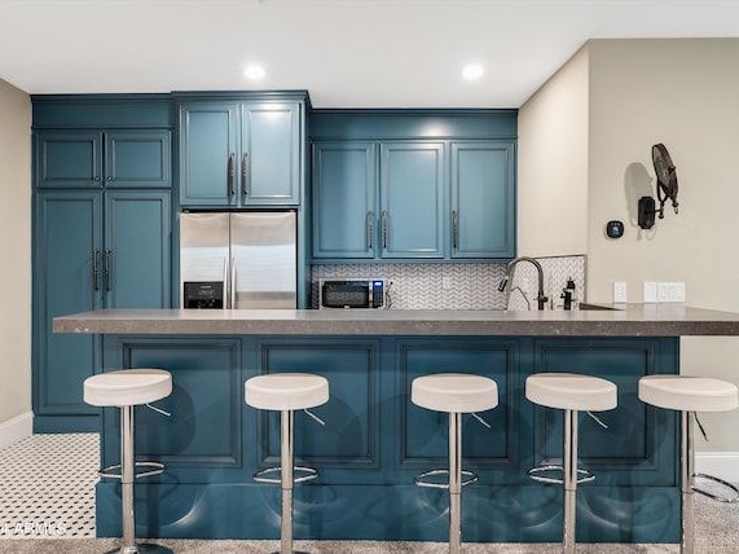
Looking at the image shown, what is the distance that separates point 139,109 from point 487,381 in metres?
3.35

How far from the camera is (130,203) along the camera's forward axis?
11.7 ft

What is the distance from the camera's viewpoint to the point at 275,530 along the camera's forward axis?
2.07 metres

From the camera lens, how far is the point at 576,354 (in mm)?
2016

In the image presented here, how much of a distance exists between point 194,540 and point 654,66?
3526 mm

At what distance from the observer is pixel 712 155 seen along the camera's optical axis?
8.37 ft

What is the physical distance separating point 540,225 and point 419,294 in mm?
1221

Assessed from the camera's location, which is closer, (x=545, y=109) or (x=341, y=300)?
(x=545, y=109)

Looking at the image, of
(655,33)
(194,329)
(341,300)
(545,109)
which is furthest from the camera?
(341,300)

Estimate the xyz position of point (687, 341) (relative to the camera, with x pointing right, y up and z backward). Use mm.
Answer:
(1910, -384, -2603)

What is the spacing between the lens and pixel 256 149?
3402mm

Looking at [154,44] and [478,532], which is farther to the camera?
[154,44]

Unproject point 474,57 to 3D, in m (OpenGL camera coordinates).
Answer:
(0.66, 1.37, -2.77)

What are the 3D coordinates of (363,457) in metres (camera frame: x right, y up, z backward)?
(-0.03, -0.84, -2.07)

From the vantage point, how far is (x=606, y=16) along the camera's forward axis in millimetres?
2311

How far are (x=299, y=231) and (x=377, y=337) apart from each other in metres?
1.60

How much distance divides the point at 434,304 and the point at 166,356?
2408mm

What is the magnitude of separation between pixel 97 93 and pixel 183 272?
61.0 inches

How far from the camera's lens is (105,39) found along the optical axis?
2651 mm

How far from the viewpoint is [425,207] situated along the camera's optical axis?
3.76m

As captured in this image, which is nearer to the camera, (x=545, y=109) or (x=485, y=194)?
(x=545, y=109)

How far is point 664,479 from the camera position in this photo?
2.00 metres

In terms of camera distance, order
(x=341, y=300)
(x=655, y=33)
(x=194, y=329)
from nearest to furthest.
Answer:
1. (x=194, y=329)
2. (x=655, y=33)
3. (x=341, y=300)
